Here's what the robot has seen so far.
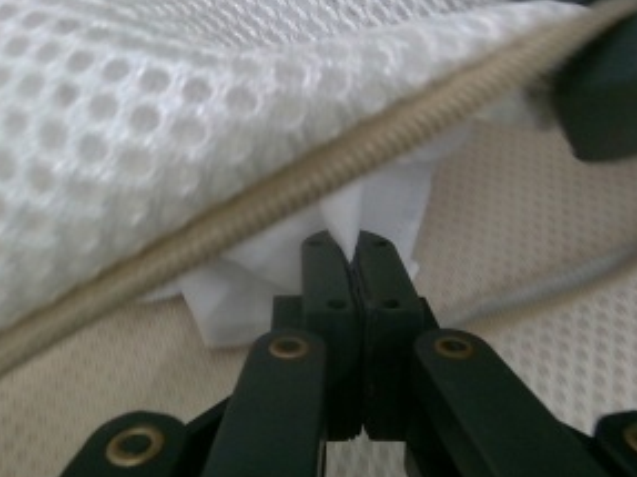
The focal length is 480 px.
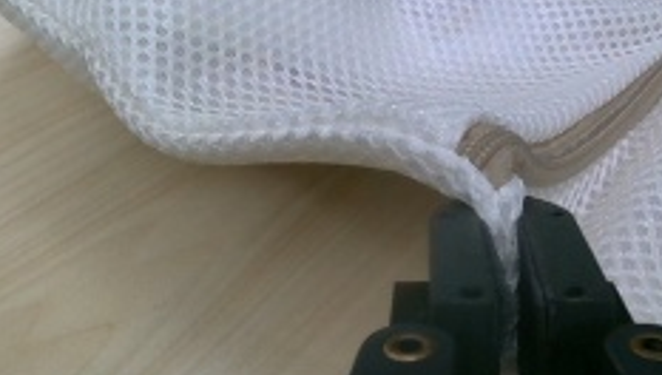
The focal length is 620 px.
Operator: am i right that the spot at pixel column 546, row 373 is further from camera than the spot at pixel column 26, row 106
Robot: nope
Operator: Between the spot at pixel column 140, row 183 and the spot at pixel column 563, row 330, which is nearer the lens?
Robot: the spot at pixel column 563, row 330
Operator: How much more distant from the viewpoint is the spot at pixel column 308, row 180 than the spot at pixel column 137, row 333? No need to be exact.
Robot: 33 mm
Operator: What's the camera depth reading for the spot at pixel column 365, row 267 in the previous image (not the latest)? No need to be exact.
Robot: 92 mm
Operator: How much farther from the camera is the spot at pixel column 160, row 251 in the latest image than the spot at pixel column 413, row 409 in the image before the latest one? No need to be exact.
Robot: 140 mm
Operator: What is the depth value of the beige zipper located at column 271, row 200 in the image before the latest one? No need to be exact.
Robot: 76 mm
